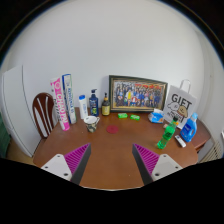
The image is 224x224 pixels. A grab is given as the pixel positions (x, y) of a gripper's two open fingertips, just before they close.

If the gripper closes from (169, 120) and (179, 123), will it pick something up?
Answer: Yes

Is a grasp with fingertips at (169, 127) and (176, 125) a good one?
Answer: No

